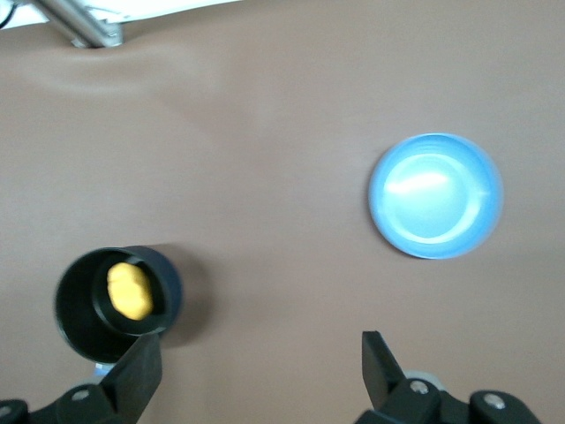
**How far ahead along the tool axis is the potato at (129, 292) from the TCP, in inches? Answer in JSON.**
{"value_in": 14.0}

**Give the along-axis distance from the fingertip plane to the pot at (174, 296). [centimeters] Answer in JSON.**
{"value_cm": 33.5}

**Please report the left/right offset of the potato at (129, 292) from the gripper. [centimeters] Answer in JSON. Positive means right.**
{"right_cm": -22.7}

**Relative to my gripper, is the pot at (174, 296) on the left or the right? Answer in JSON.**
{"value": "left"}

